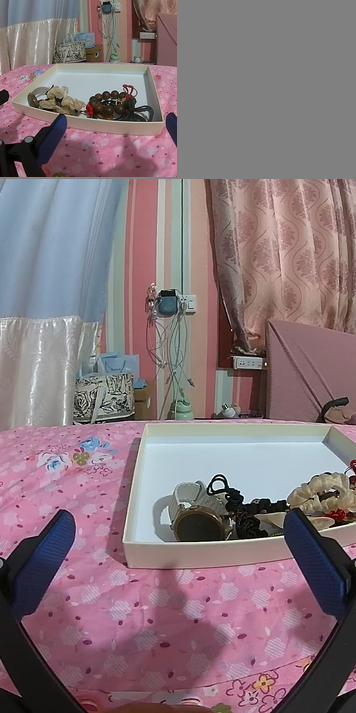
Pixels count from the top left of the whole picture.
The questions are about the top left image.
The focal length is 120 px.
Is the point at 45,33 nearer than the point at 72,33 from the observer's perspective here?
Yes

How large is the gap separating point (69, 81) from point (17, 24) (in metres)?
0.480

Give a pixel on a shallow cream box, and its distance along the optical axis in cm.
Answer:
[82, 125], 20.7 cm

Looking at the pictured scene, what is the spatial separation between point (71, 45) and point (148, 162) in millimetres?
864

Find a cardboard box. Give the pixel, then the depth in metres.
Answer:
(93, 53), 1.013 metres

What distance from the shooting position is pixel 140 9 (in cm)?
85.1

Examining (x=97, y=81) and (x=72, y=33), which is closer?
(x=97, y=81)

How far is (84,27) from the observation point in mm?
1154

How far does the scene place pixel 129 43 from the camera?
108.6cm

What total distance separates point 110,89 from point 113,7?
39.04 inches

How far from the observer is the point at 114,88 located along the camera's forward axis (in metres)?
0.321

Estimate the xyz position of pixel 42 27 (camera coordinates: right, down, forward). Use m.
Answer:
(-0.306, -0.366, 0.676)

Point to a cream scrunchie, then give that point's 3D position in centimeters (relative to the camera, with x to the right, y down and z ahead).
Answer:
[63, 100], at (-4.1, 2.0, 19.7)

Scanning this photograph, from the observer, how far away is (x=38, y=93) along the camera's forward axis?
307 mm

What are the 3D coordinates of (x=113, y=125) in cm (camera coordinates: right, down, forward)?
(3.6, 5.7, 18.5)

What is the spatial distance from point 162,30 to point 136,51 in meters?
0.350

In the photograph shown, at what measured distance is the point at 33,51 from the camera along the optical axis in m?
0.709

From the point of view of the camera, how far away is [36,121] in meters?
0.244

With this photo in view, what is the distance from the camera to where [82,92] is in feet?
1.060

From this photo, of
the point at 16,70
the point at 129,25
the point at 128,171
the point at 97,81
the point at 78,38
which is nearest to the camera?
the point at 128,171
